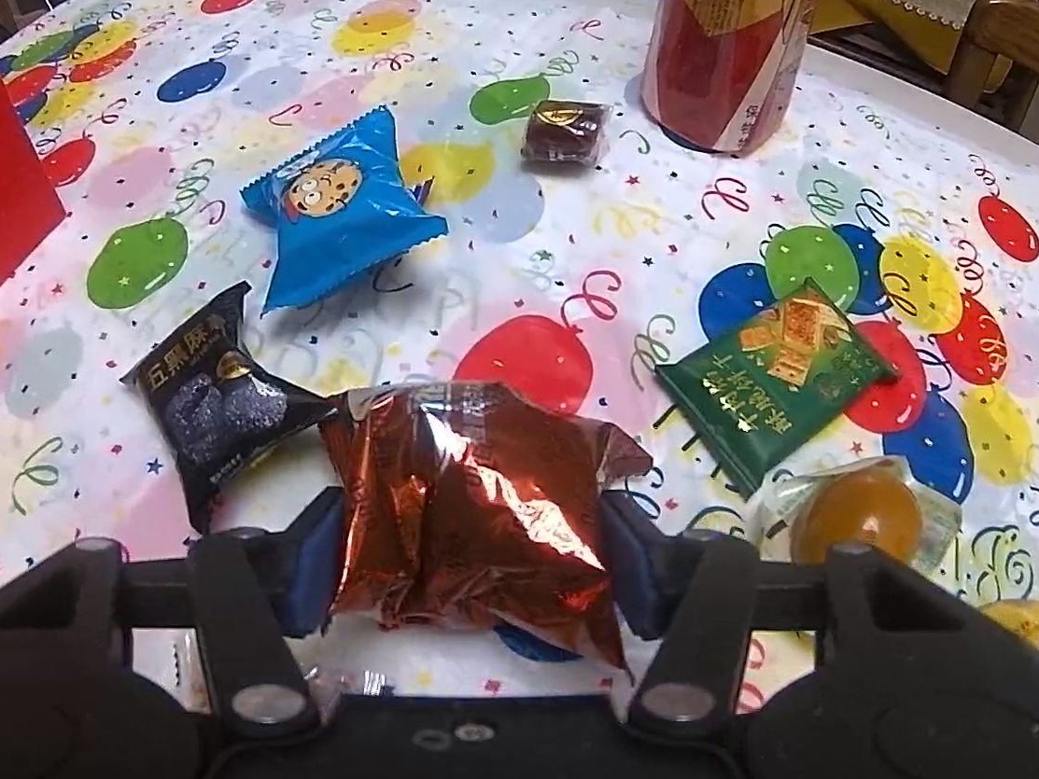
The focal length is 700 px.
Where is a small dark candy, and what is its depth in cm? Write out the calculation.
Location: (565, 132)
Endpoints: (526, 130), (605, 135)
Span in pixels = √((605 − 526)² + (135 − 130)²) = 79 px
Real span ≈ 3.2 cm
Depth = focal length × real span / span in pixels = 700 × 3.2 / 79 = 28.4 cm
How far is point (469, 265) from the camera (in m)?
0.26
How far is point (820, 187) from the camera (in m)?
0.29
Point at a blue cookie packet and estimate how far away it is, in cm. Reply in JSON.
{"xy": [343, 211], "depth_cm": 22.0}
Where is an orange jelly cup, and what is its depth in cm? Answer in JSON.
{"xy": [854, 514], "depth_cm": 17.0}
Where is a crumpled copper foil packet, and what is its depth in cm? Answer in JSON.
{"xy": [483, 481], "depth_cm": 13.5}
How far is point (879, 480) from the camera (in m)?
0.17
